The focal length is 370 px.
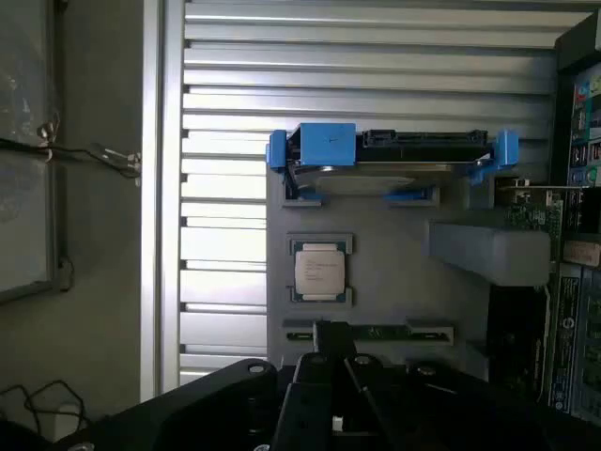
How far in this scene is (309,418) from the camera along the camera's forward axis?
7.7 cm

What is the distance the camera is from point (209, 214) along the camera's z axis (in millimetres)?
337

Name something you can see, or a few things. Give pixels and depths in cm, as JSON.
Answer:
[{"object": "grey holder", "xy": [434, 328], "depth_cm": 31.1}, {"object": "blue-bracketed hard drive", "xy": [390, 154], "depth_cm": 17.8}]

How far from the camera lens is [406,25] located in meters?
0.322

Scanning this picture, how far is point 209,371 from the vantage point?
0.342m

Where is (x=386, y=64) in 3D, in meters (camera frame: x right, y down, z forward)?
(0.077, -0.146, 0.325)

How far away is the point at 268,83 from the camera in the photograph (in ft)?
1.079

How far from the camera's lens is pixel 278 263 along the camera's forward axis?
12.99 inches

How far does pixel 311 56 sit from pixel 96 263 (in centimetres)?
110.0

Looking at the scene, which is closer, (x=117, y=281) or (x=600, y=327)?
(x=600, y=327)

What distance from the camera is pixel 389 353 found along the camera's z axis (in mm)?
321

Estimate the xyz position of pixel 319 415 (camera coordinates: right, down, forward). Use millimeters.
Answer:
(4, 40, 79)

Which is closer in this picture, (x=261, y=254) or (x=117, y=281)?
(x=261, y=254)

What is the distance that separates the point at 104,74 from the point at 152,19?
0.963 m

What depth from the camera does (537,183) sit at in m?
0.322

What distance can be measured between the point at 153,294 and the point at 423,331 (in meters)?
0.242

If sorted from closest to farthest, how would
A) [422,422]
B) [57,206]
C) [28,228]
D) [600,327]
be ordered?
[422,422], [600,327], [28,228], [57,206]

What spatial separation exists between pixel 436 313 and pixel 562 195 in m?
0.139
